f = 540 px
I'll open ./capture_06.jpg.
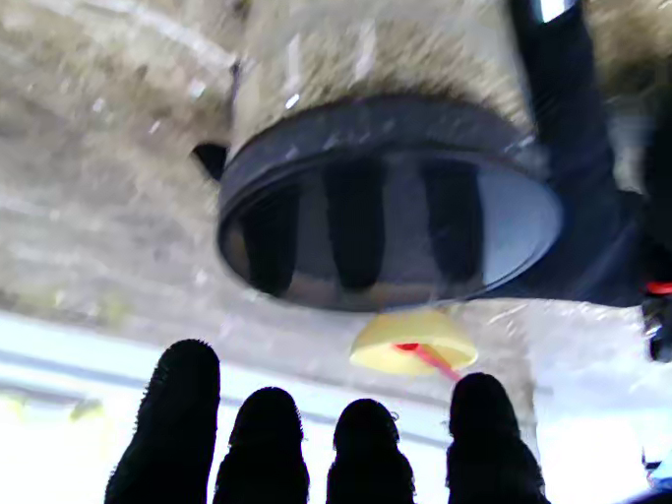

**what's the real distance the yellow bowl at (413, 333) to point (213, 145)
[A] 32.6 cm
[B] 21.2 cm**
B

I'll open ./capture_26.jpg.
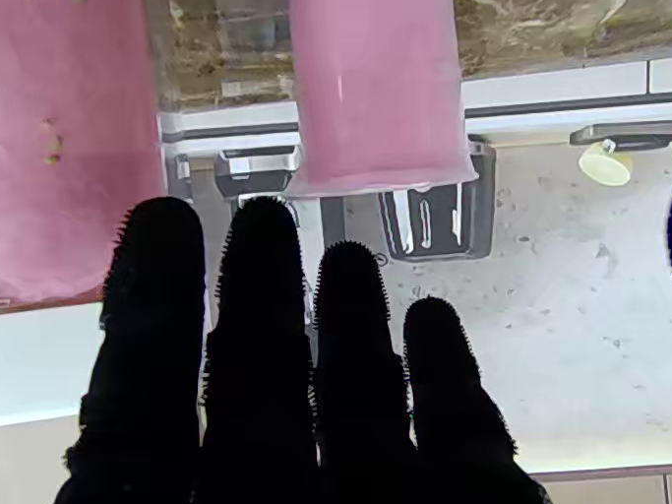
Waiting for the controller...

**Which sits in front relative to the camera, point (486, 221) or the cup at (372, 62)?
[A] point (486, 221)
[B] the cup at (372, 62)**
B

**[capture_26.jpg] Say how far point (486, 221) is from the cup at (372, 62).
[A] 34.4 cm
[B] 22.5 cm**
A

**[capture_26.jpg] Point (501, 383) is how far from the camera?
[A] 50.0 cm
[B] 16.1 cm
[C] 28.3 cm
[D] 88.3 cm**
A

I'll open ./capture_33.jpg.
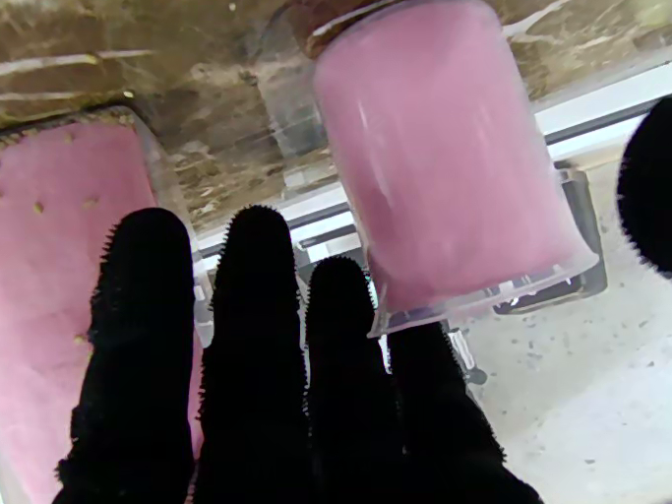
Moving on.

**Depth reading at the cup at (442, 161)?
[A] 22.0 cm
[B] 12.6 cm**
B

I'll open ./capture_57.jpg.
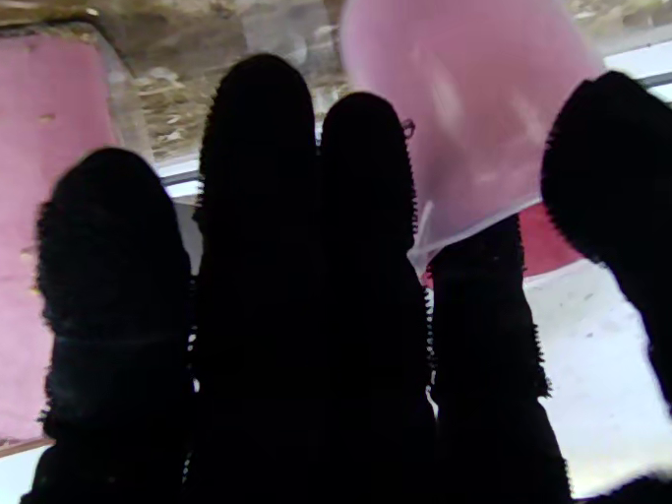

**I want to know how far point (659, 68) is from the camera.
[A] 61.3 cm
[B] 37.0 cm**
B

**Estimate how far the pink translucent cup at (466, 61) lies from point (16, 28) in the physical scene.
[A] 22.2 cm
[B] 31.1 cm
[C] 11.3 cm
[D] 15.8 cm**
C

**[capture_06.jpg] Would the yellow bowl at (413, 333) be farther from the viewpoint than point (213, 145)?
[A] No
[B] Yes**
B

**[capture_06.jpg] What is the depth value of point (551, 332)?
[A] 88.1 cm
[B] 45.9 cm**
B

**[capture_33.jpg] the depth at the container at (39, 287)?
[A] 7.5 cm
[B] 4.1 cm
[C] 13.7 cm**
C

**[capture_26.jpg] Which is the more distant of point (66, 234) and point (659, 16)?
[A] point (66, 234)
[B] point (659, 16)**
B

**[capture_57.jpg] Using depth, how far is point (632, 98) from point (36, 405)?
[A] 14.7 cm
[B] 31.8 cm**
A

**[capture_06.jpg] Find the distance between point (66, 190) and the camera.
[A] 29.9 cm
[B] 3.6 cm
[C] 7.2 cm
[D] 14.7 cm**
A

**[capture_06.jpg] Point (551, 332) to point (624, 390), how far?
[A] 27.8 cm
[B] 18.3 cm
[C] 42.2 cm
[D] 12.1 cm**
A

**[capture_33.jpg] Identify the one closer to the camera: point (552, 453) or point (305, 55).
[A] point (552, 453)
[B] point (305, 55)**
B

